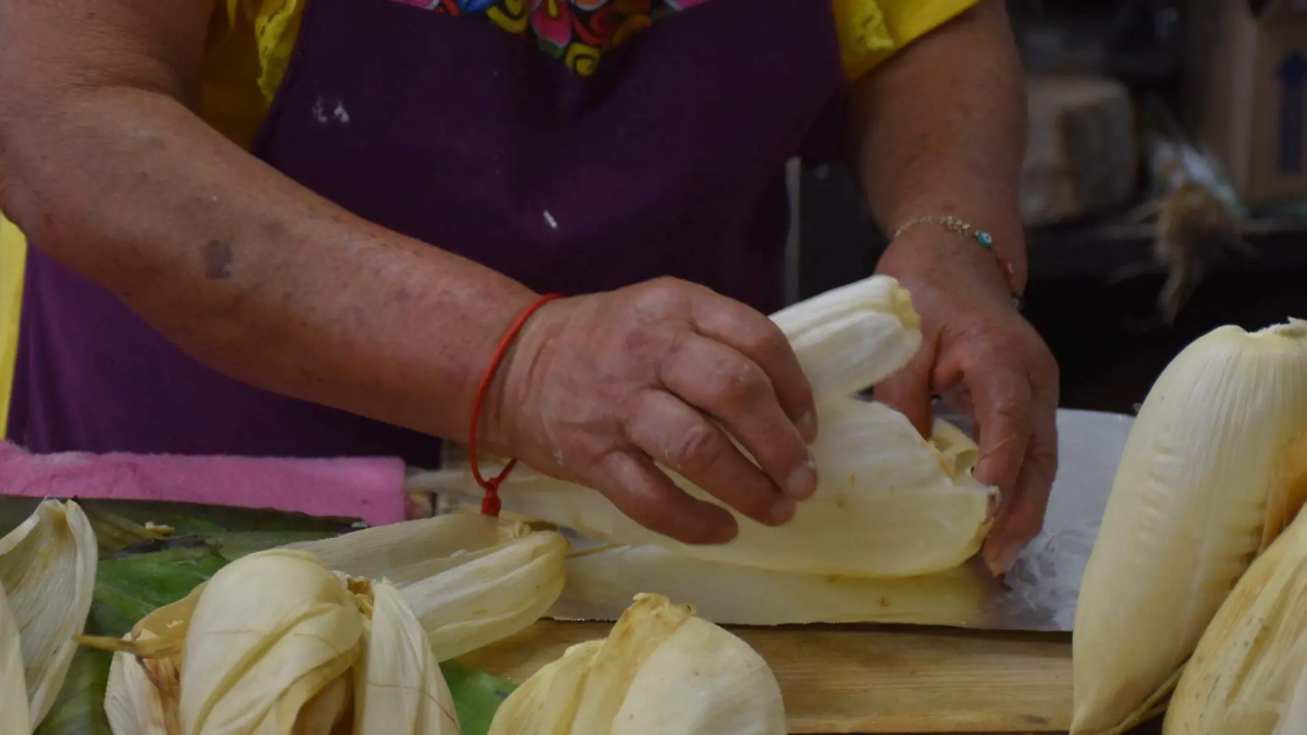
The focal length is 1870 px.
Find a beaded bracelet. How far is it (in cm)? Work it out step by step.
Pixel: (975, 237)
Opposite edges: (917, 217), (1023, 300)
Apparent size = √((1023 − 917)² + (300 − 217)²) = 135 px
Physical size ≈ 5.4 cm
Distance from the camera = focal length × physical size / apparent size = 1870 × 5.4 / 135 = 74.8 cm
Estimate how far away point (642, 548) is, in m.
0.652
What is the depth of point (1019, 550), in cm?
66.3
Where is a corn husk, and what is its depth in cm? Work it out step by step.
Pixel: (852, 460)
Opposite edges: (413, 488), (970, 441)
Apparent size = √((970 − 413)² + (488 − 441)²) = 559 px
Physical size ≈ 18.9 cm
Distance from the camera = focal length × physical size / apparent size = 1870 × 18.9 / 559 = 63.2 cm
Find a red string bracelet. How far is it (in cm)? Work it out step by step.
Pixel: (479, 403)
Opposite edges: (481, 513), (541, 296)
Apparent size = √((541 − 481)² + (513 − 296)²) = 225 px
Physical size ≈ 7.8 cm
Distance from the camera = focal length × physical size / apparent size = 1870 × 7.8 / 225 = 64.8 cm
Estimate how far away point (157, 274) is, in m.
0.628
